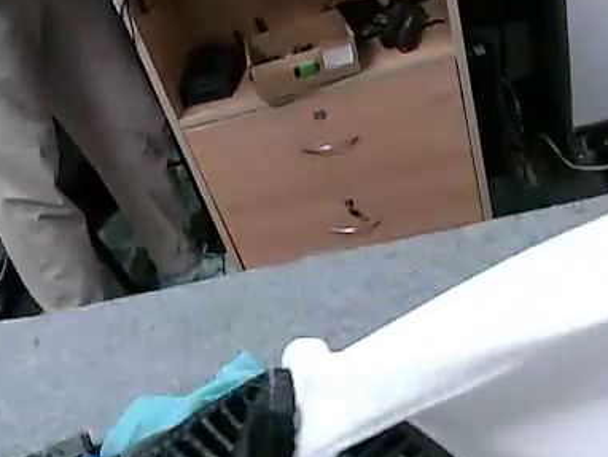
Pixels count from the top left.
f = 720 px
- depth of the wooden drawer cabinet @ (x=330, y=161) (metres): 1.3
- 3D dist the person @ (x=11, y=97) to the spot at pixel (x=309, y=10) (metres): 0.5
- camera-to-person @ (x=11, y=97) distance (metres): 1.2
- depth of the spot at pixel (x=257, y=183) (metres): 1.3
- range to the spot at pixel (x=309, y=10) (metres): 1.4
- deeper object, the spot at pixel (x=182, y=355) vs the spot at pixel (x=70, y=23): spot at pixel (x=70, y=23)
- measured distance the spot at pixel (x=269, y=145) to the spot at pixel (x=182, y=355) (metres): 0.7
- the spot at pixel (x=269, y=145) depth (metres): 1.3
